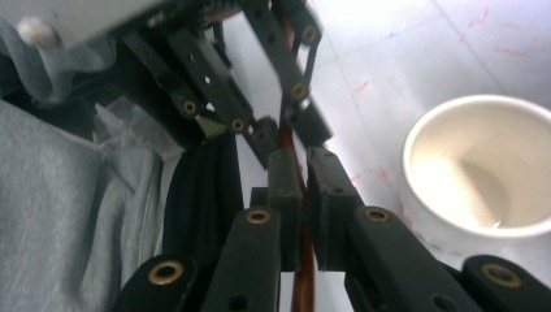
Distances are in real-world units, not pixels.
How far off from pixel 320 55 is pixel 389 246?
0.234 metres

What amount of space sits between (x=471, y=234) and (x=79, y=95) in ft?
1.493

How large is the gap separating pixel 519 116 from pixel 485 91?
3.49 inches

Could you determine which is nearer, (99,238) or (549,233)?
(549,233)

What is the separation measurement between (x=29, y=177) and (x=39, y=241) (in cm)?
5.8

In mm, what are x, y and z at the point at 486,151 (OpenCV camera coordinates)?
(115, -2, 153)

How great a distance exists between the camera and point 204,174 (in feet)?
1.158

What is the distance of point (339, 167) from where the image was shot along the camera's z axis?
92mm

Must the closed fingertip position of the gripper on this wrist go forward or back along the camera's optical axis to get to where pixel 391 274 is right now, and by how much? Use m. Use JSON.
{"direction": "back", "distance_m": 0.060}

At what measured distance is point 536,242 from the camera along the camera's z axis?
15.1 centimetres

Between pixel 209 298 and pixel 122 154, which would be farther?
pixel 122 154

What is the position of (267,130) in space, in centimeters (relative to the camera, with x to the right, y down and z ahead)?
(-0.4, -1.2, 13.1)

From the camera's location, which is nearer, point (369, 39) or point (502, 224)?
point (502, 224)

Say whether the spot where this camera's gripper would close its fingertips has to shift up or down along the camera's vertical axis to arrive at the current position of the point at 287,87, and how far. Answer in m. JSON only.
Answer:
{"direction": "up", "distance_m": 0.035}

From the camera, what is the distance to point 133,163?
387 millimetres

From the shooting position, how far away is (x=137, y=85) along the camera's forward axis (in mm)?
392

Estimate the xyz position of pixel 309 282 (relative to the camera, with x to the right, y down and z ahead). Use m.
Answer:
(0.011, 0.039, 0.085)

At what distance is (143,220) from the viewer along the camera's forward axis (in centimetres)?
32.2

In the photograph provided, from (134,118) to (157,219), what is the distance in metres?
0.972

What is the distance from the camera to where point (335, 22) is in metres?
0.274

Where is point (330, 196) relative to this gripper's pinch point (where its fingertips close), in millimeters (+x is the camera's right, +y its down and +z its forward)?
(6, 5, -36)

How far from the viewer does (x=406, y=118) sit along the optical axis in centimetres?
20.8

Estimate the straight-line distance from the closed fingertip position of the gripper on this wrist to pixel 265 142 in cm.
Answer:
2.6

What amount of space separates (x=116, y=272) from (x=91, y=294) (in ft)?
0.101

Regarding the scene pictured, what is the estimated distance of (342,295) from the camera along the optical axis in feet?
0.574

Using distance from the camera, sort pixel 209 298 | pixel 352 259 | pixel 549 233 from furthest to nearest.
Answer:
pixel 549 233, pixel 352 259, pixel 209 298

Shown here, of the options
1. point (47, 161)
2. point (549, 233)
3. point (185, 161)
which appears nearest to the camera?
point (549, 233)
